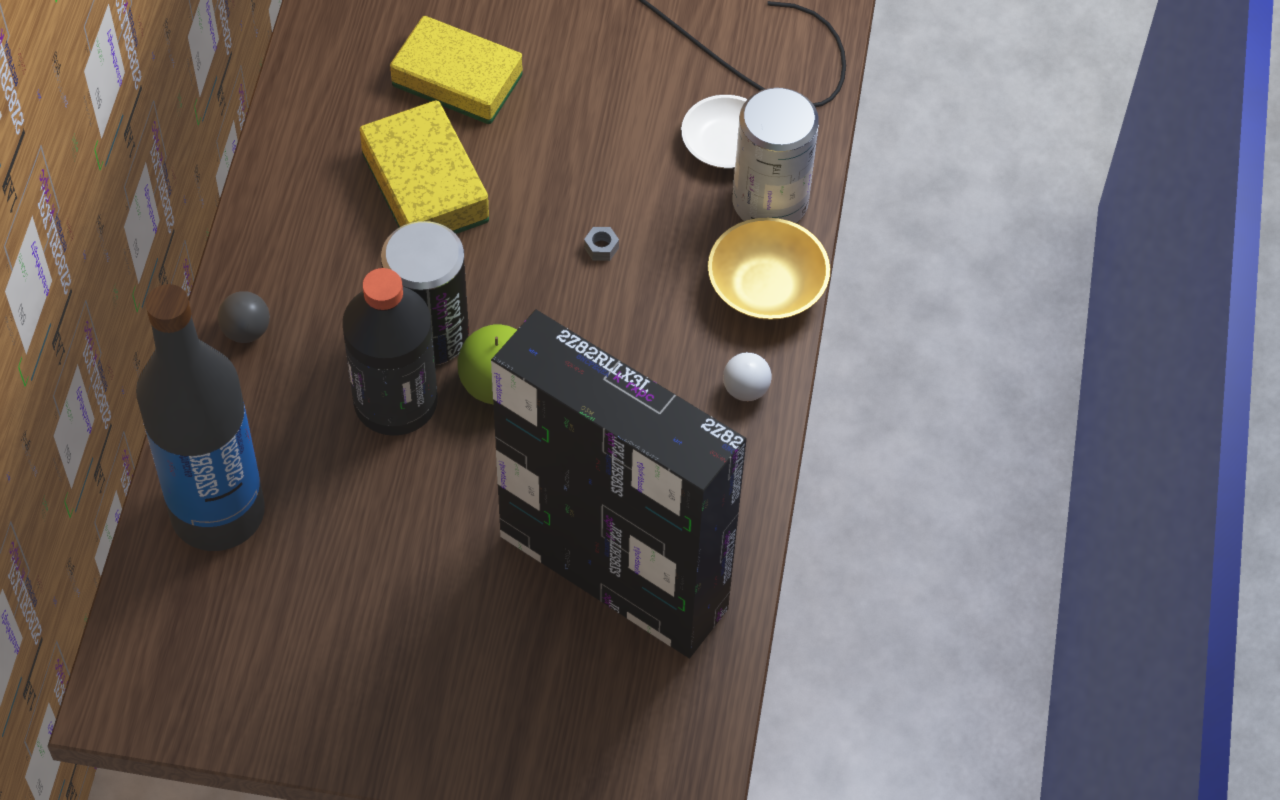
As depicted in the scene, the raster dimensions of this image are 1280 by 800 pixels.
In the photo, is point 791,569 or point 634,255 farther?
point 791,569

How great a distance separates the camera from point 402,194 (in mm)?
2220

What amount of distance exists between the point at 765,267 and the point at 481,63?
31.6 cm

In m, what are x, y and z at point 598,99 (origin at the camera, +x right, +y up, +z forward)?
(-0.037, 0.267, 2.326)

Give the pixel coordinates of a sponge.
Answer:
(424, 169)

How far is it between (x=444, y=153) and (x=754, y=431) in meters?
0.365

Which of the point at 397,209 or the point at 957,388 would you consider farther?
the point at 957,388

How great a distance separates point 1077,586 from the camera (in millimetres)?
2822

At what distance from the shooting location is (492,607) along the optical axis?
2.062m

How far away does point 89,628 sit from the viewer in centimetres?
204.5

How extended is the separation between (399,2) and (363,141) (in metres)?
0.183

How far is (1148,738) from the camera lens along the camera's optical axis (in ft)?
6.899

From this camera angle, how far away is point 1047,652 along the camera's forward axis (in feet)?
9.703

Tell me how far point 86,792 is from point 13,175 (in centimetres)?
84.0

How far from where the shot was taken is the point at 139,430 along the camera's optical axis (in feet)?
9.242

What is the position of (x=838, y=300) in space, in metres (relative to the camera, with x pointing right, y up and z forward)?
(0.242, 0.122, 3.200)

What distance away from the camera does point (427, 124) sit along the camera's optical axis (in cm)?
226.0
